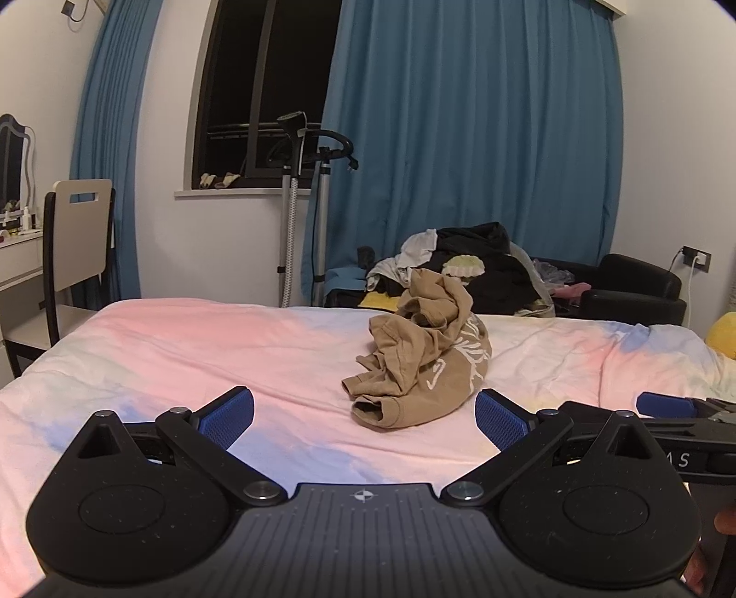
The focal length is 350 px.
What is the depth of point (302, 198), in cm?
127.5
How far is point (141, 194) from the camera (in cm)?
144.6
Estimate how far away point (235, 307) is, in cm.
57.1
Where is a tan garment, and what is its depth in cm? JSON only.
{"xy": [430, 360], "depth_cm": 40.9}
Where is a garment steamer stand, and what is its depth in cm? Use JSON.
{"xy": [292, 123], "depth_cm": 109.9}
